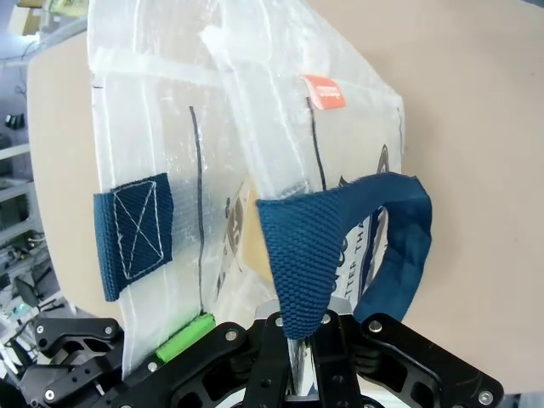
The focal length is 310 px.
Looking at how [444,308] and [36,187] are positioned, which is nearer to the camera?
[444,308]

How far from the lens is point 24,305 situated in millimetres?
1701

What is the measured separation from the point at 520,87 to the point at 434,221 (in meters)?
0.20

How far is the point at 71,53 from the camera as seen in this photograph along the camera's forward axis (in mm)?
402

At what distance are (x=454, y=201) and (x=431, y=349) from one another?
0.30 meters

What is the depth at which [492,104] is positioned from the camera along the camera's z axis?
28.5 centimetres

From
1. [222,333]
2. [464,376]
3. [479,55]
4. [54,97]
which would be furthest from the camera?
[54,97]

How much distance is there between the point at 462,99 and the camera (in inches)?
11.63

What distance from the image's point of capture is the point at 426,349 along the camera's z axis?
0.08 meters

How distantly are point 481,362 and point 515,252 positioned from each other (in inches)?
7.05

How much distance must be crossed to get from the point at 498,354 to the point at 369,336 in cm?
42.9

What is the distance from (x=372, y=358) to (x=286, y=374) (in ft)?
0.11

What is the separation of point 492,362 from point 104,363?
1.617ft

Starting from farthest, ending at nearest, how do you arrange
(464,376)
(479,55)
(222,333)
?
(479,55)
(222,333)
(464,376)

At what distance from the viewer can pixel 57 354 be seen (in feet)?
0.44

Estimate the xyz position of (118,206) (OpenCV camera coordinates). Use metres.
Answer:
(-0.055, -0.001, 0.097)

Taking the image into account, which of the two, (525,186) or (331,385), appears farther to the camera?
(525,186)

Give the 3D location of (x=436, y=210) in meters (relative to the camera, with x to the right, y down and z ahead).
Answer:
(0.188, 0.001, 0.332)

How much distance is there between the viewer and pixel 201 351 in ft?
0.29

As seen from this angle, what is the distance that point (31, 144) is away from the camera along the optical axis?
49.4 cm

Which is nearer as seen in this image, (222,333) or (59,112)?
(222,333)

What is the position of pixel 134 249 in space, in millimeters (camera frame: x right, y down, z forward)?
(-53, 15, 107)

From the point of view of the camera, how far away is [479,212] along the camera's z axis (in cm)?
31.6
